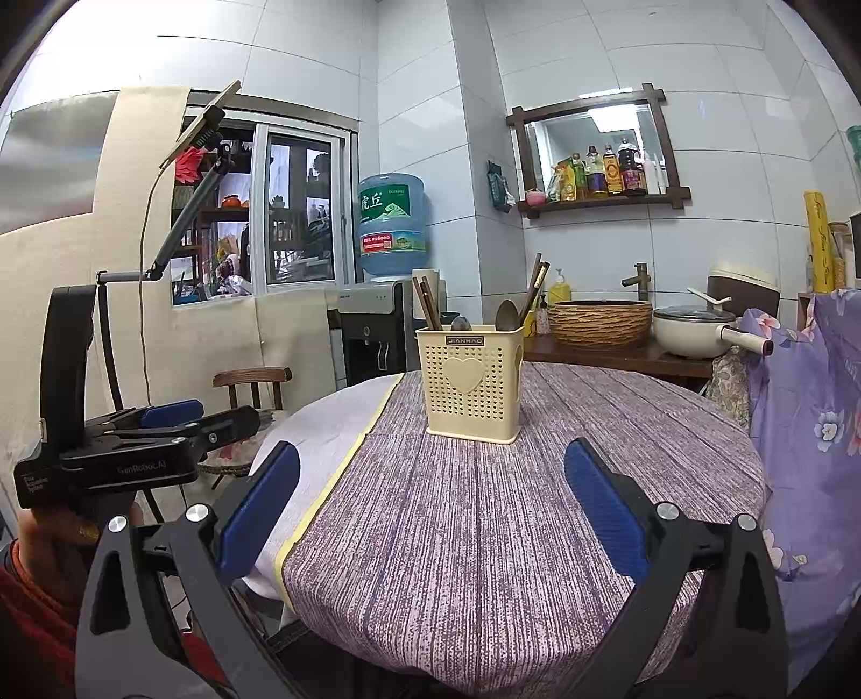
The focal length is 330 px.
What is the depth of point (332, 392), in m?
1.29
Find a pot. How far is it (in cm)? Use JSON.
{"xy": [686, 331], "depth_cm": 69.4}
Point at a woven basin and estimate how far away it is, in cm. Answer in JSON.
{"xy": [584, 323], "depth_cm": 92.7}
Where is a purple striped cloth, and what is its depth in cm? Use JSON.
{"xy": [450, 559], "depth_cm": 23.0}
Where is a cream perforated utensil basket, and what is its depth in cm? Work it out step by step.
Pixel: (471, 372)
Opposite edges: (422, 382), (519, 384)
Size in pixels = √((519 − 422)² + (384 − 382)²) = 97 px
True size ≈ 13.6 cm
Depth = focal length × true size / size in pixels = 330 × 13.6 / 97 = 46.3 cm
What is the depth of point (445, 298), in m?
1.28
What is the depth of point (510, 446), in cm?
42.3
